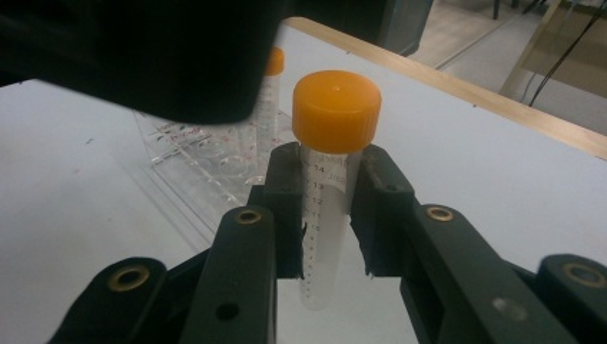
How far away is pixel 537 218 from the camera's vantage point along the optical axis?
0.274m

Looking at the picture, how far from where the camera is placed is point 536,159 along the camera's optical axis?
13.09 inches

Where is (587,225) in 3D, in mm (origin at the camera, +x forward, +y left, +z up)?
(273, -251, -48)

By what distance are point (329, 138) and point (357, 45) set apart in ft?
1.784

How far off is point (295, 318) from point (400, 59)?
0.466 metres

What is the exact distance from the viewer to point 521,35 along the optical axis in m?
2.666

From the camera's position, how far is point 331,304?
0.679ft

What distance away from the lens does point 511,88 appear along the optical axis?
143.7 centimetres

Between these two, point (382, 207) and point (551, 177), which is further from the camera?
point (551, 177)

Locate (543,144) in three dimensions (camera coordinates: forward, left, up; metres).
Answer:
(0.353, -0.275, 0.032)

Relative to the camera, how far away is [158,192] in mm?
262

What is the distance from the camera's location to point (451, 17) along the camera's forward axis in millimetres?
2845

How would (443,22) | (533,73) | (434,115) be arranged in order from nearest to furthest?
(434,115) → (533,73) → (443,22)

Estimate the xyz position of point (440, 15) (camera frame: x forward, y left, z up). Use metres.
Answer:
(2.860, -1.268, 1.449)

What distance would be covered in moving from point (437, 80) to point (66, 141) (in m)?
0.486

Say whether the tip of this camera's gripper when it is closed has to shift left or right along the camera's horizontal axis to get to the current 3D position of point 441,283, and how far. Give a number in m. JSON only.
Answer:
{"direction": "right", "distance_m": 0.017}

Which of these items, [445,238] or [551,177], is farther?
[551,177]

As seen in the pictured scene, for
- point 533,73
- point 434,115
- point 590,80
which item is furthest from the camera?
point 533,73

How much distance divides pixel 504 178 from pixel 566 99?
6.925ft

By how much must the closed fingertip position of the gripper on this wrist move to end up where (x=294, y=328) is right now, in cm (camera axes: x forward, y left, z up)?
(8.2, 1.4, -9.2)

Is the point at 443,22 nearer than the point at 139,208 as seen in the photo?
No

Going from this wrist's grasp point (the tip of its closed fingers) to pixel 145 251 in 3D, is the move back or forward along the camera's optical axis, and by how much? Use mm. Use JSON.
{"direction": "forward", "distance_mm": 111}

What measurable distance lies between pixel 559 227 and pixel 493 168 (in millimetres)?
76

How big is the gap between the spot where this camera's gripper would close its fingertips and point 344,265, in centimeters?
13.3

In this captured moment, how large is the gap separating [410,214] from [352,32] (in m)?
1.531

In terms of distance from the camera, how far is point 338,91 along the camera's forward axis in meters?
0.064

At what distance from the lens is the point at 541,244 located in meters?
0.254
